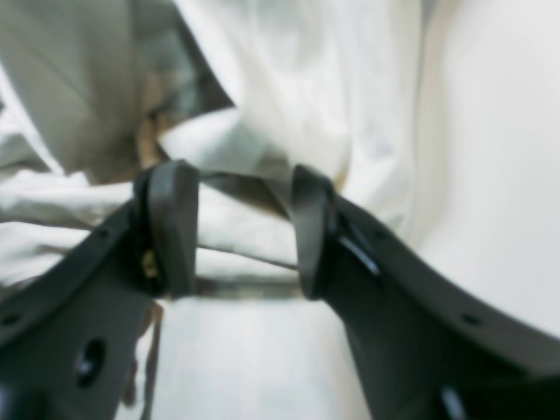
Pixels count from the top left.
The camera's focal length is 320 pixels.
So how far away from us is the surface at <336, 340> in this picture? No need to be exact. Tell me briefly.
Looking through the camera, the surface at <336, 340> is about 17 cm away.
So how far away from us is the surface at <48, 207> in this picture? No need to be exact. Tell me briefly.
Looking through the camera, the surface at <48, 207> is about 20 cm away.
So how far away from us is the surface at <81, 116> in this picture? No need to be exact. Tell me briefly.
Looking through the camera, the surface at <81, 116> is about 18 cm away.
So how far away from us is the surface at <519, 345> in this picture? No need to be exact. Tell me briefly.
Looking through the camera, the surface at <519, 345> is about 5 cm away.
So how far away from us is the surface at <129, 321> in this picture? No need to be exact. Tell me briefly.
Looking through the camera, the surface at <129, 321> is about 8 cm away.
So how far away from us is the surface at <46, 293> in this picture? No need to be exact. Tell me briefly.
Looking through the camera, the surface at <46, 293> is about 6 cm away.
